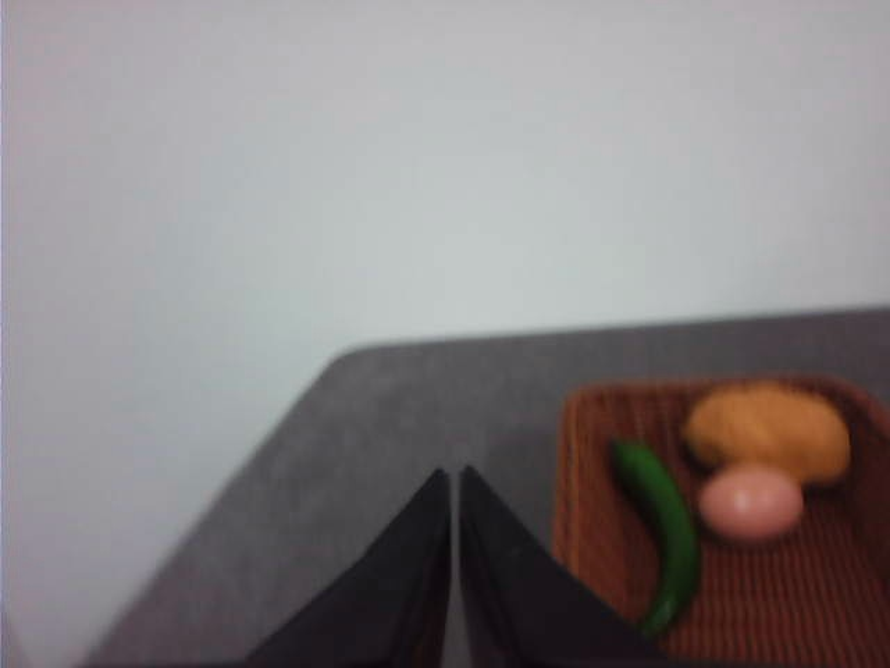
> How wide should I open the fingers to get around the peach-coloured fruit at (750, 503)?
roughly 3.9 cm
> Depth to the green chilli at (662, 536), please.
roughly 35.5 cm
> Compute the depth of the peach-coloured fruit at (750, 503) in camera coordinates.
roughly 35.4 cm
